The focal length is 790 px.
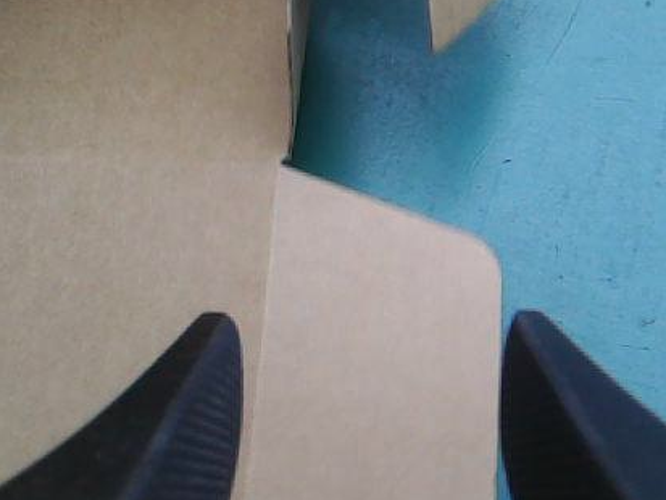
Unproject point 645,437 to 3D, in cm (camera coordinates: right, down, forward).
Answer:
(3.3, 1.9, 8.6)

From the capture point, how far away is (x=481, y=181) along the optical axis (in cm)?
36.4

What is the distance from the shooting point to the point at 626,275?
34.4 centimetres

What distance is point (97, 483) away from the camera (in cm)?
7.9

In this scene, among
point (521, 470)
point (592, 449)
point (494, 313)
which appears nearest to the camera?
point (592, 449)

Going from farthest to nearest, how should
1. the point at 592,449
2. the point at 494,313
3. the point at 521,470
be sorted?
the point at 494,313 → the point at 521,470 → the point at 592,449

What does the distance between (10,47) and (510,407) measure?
1.171 ft

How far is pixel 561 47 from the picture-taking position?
37.7cm

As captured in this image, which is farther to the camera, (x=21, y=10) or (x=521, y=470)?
(x=21, y=10)

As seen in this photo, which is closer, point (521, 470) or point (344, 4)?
point (521, 470)

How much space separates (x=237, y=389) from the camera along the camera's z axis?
0.405 feet

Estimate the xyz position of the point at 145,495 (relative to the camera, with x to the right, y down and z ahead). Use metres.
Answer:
(-0.017, 0.023, 0.079)

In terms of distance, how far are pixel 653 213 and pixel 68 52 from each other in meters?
0.287

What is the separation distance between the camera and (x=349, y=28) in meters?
0.395

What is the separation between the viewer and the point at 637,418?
9.0 cm

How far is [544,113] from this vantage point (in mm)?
369

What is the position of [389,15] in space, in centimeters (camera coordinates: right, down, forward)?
(2.9, -11.9, 39.4)

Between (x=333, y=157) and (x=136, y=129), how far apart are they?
0.093 metres

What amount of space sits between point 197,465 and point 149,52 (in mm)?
319

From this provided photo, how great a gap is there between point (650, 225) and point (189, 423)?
0.980ft

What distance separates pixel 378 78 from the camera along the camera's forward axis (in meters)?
0.386

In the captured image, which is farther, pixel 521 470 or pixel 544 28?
pixel 544 28

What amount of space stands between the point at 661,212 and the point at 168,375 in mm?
300
